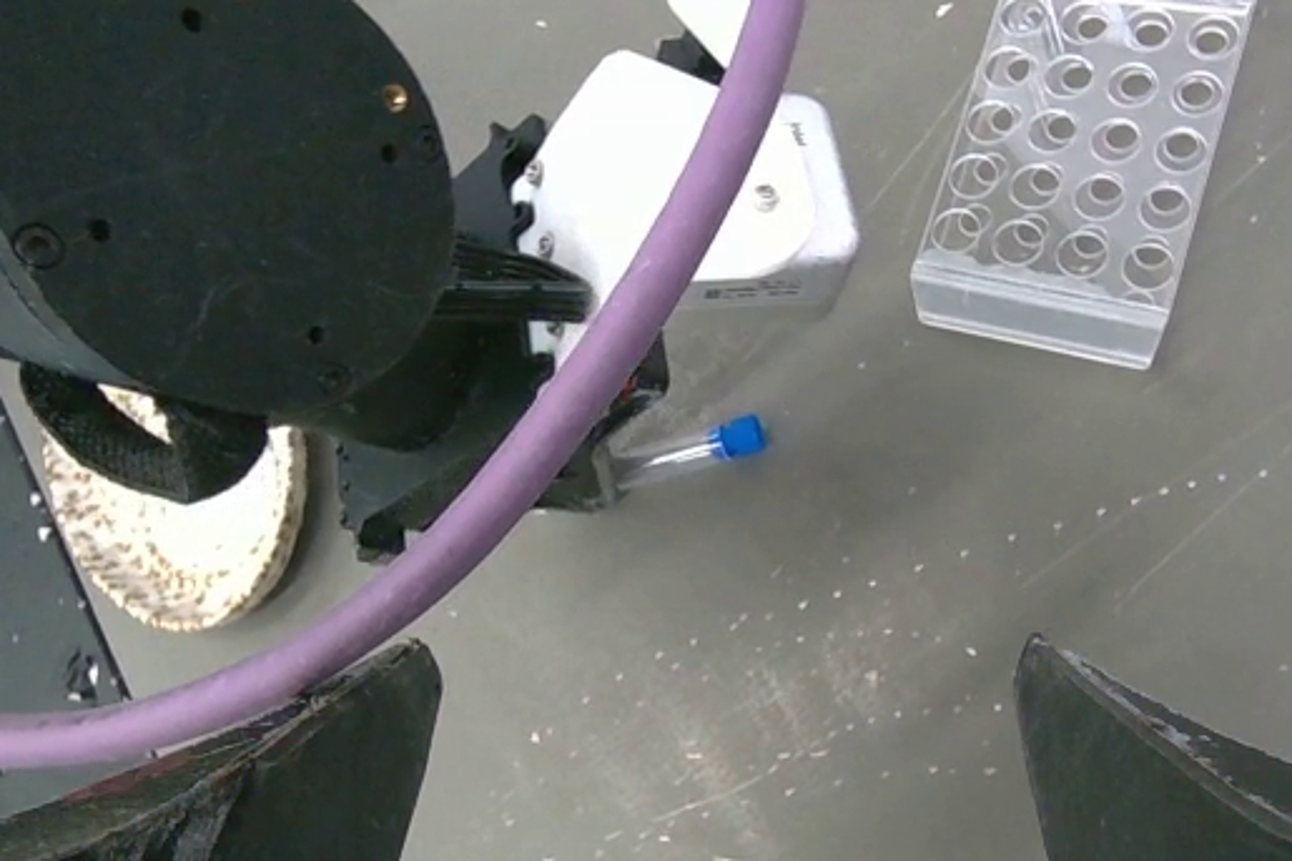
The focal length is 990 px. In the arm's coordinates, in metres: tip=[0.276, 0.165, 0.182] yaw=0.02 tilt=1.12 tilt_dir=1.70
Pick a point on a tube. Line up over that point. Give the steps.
Tube: pixel (239, 691)
Going straight down, the gripper lands at: (852, 722)
Offset right in the image ≈ -0.051 m
Offset up in the image ≈ -0.006 m, after correcting for the viewing angle (in raw pixels, the point is above the landing spot)
Image right, in the arm's axes = (cos(yaw), sin(yaw)) = (cos(0.02), sin(0.02)) = (1.000, 0.020)
Image up, in the arm's axes = (-sin(yaw), cos(yaw)) = (-0.020, 1.000)
Move = offset right · image right + offset up · image up = -0.051 · (1.000, 0.020) + (-0.006) · (-0.020, 1.000) = (-0.051, -0.007) m
New position = tip + move = (0.276, 0.165) + (-0.051, -0.007) = (0.225, 0.158) m
Length of the move = √((-0.051)² + (-0.007)²) = 0.051 m
Lined up already (within 0.02 m)? 0.051 ≥ 0.02, so no
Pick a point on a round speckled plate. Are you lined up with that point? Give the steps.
Round speckled plate: pixel (179, 566)
Going straight down, the gripper lands at: (852, 722)
Offset right in the image ≈ -0.261 m
Offset up in the image ≈ 0.062 m
Image right, in the arm's axes = (cos(yaw), sin(yaw)) = (cos(0.02), sin(0.02)) = (1.000, 0.020)
Image up, in the arm's axes = (-sin(yaw), cos(yaw)) = (-0.020, 1.000)
Move = offset right · image right + offset up · image up = -0.261 · (1.000, 0.020) + 0.062 · (-0.020, 1.000) = (-0.262, 0.057) m
New position = tip + move = (0.276, 0.165) + (-0.262, 0.057) = (0.014, 0.222) m
Length of the move = √((-0.262)² + 0.057²) = 0.268 m
Lined up (within 0.02 m)? 0.268 ≥ 0.02, so no
